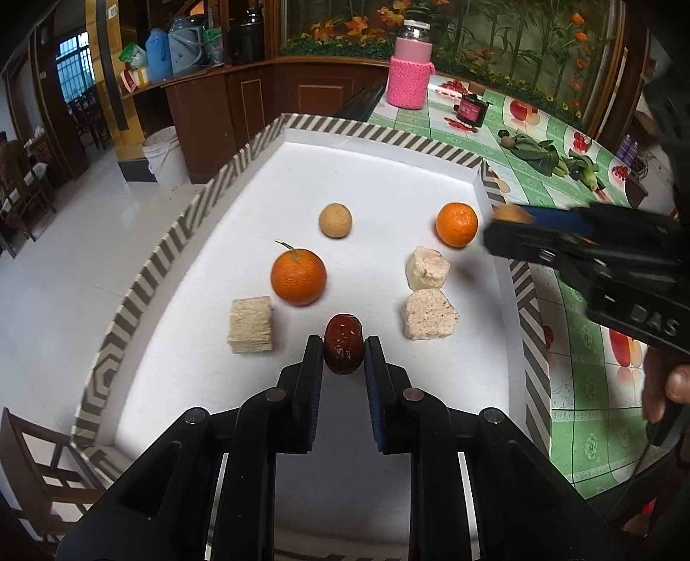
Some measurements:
How wide is the dark red date, for grasping purposes?
Answer: Approximately 1.8 centimetres.
What's the end-to-end length of the dark red date?
Answer: Approximately 2.9 centimetres.
What's the distance to the dark red date from the camera position?
Answer: Approximately 11.6 centimetres.
